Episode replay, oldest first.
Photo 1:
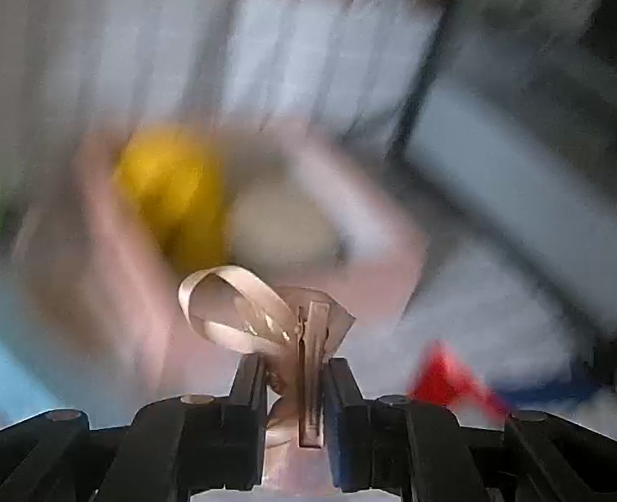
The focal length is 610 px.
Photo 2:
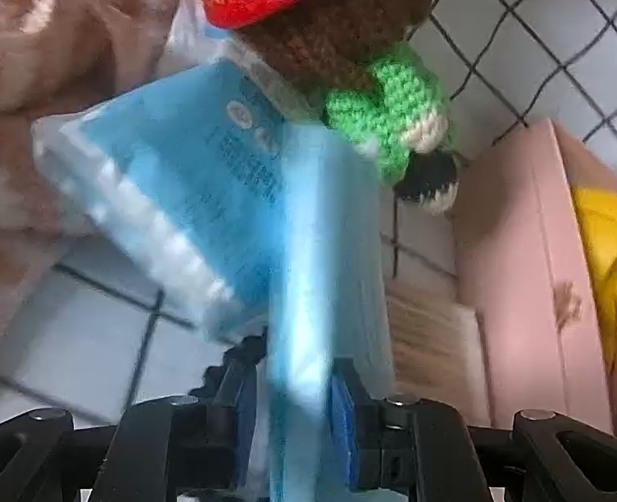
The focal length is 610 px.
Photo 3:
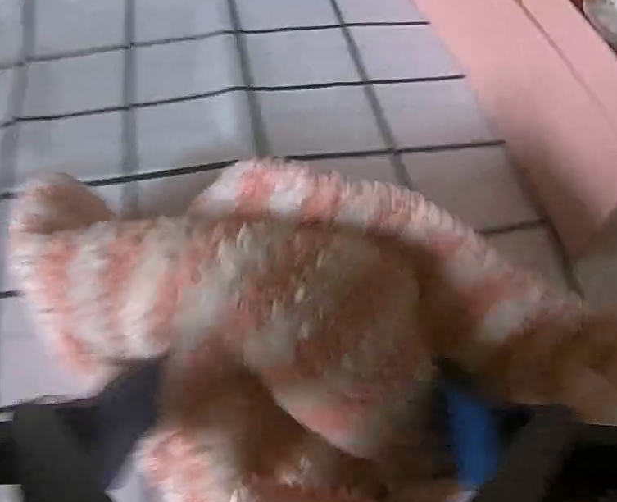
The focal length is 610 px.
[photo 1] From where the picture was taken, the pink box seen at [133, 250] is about 15.0 inches away.
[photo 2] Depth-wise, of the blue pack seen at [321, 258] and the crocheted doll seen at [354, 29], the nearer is the blue pack.
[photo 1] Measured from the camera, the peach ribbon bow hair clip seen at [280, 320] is 5.9 inches away.
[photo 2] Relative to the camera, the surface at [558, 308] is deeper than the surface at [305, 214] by 2.9 inches.
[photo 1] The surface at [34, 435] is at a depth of 3.2 inches.
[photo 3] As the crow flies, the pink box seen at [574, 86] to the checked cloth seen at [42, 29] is 8.4 inches.
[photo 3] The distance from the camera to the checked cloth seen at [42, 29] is 9.4 inches.
